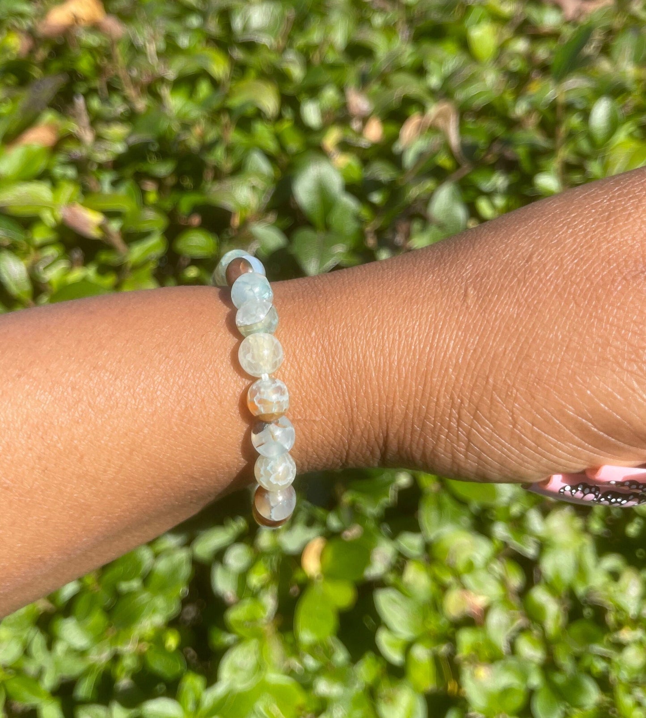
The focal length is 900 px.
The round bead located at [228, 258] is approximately 0.4 inches in width.
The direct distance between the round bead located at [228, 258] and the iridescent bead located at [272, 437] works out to 1.6 inches.
